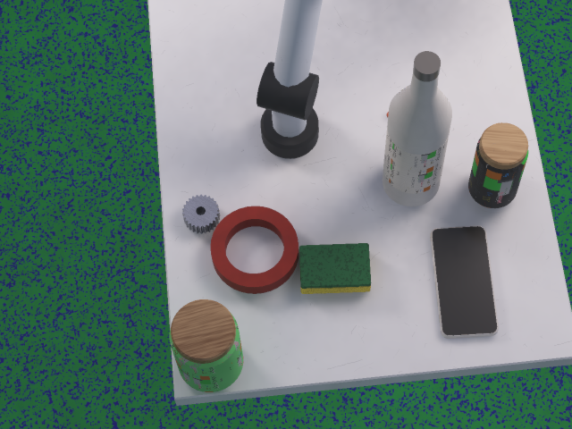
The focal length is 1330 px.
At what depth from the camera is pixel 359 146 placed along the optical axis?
70.07 inches

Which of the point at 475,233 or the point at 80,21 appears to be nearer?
the point at 475,233

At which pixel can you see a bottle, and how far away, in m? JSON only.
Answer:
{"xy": [416, 136], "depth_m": 1.568}

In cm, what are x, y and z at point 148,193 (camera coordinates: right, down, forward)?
(-28.7, -4.4, 277.8)

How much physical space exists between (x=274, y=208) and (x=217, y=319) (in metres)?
0.241

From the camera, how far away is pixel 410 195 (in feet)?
5.609

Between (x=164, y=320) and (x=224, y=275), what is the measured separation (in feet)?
3.290

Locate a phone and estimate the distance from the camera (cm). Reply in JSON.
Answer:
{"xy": [464, 282], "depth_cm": 168.6}

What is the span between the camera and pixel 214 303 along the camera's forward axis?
61.45 inches

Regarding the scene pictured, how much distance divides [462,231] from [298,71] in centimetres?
30.0

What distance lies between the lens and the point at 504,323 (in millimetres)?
1671

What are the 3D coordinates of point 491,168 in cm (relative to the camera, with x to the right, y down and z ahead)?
(25.3, -5.7, 163.9)

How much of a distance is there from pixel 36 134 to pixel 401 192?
1331mm

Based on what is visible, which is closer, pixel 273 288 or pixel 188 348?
pixel 188 348

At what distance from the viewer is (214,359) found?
1.540 meters

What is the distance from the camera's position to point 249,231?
1732mm

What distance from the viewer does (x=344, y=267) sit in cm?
167.9

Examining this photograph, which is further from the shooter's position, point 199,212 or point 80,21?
point 80,21

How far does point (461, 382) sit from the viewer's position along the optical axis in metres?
2.592
